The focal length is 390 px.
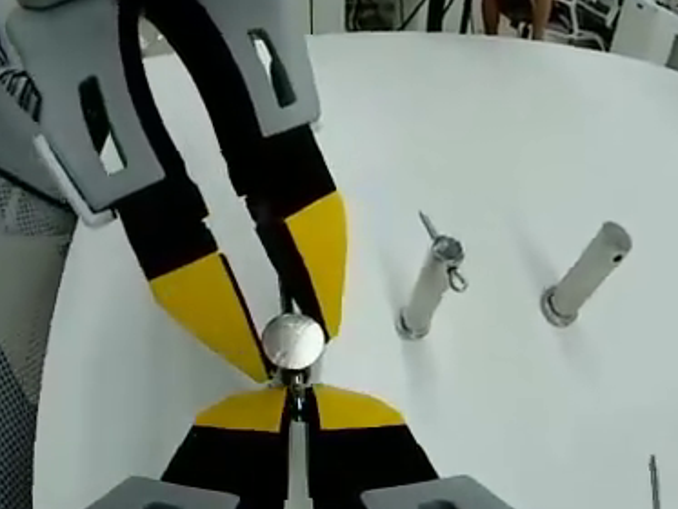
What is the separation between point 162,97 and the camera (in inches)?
12.64

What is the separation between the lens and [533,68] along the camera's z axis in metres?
0.41

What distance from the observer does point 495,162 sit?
10.88 inches

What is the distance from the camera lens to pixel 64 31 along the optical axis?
67mm

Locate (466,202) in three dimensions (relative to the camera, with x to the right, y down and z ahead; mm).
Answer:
(86, -33, 247)

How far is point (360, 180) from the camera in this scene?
255 mm

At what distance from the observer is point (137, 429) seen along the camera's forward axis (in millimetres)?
146

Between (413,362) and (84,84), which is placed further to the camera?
(413,362)

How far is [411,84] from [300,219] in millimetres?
295

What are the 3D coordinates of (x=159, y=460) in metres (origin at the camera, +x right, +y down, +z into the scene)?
(-0.075, 0.094, 0.139)

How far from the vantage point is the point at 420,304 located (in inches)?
6.55

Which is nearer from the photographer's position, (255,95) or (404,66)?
(255,95)

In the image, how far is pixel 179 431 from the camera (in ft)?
0.49

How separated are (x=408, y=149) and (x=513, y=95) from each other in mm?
173

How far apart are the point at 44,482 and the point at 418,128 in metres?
0.35

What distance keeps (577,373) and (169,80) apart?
16.79 inches

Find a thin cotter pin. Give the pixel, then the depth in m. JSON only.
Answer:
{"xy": [297, 388], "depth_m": 0.114}

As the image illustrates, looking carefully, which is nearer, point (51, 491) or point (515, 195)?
point (51, 491)
